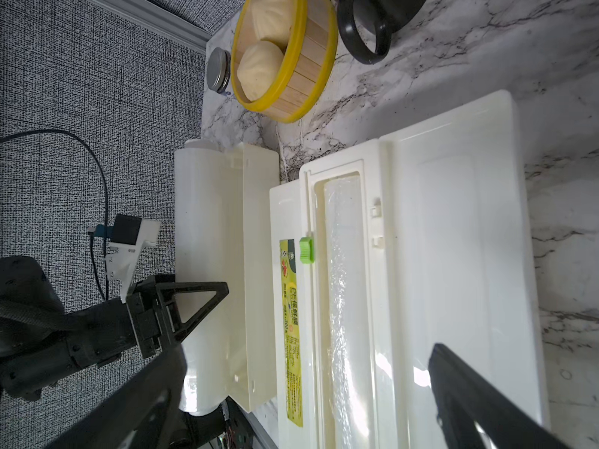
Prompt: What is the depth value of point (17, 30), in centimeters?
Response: 51.0 cm

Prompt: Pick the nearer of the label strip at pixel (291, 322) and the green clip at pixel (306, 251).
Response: The green clip

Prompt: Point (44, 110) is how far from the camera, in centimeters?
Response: 54.3 cm

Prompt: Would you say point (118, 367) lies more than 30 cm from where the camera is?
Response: Yes

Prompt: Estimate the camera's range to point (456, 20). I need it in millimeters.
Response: 206 mm

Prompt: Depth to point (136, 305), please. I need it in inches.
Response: 10.8 in

